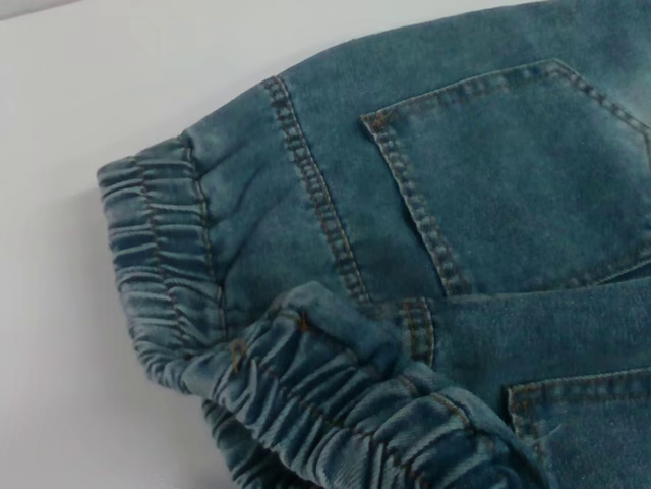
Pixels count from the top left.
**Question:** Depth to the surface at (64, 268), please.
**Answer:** The surface at (64, 268) has a depth from the camera of 291 mm.

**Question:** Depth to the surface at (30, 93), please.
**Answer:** The surface at (30, 93) has a depth from the camera of 331 mm.

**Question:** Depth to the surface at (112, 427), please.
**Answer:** The surface at (112, 427) has a depth from the camera of 263 mm.

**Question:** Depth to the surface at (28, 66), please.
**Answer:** The surface at (28, 66) has a depth from the camera of 337 mm.

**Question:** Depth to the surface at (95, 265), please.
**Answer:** The surface at (95, 265) has a depth from the camera of 293 mm.

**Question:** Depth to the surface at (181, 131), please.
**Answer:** The surface at (181, 131) has a depth from the camera of 326 mm.

